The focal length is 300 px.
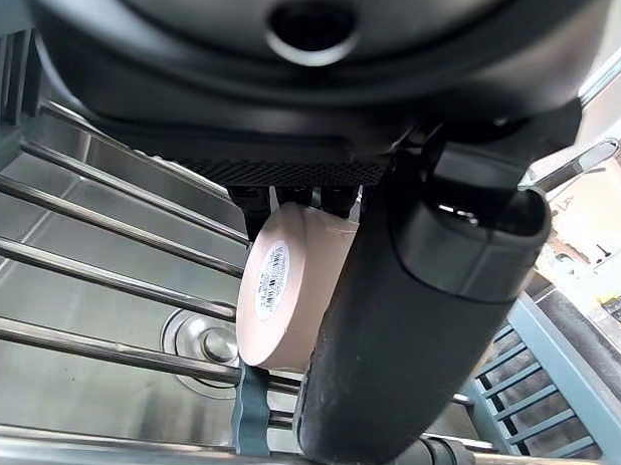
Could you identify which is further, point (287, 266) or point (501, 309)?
point (287, 266)

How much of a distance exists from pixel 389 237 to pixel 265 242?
0.288 ft

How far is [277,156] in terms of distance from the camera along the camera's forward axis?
0.07 metres

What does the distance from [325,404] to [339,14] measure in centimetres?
10.2

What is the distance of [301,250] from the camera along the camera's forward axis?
4.82 inches

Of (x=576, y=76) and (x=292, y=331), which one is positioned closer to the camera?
(x=576, y=76)

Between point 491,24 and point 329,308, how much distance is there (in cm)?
7.8

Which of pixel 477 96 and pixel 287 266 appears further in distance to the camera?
pixel 287 266

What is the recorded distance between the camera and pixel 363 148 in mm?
65

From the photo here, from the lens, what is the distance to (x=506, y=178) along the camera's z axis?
61 millimetres

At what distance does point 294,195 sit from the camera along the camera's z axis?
13.3cm

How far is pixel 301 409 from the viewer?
0.11 metres

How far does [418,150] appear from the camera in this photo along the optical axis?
0.07m

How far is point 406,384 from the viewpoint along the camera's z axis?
76mm

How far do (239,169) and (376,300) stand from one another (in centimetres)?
5.9

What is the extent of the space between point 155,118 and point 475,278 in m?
0.07

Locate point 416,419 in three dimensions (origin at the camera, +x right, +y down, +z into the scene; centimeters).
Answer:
(3.0, 5.3, 8.4)

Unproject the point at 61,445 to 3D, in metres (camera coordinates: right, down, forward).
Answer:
(-0.093, 0.080, 0.114)

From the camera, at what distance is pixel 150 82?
0.178 ft

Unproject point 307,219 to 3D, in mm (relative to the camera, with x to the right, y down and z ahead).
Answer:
(-1, -6, 132)

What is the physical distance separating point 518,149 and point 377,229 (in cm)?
3.3

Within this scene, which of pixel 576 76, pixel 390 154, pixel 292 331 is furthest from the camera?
pixel 292 331

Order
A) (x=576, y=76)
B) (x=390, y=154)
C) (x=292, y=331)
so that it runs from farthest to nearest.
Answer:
(x=292, y=331), (x=390, y=154), (x=576, y=76)
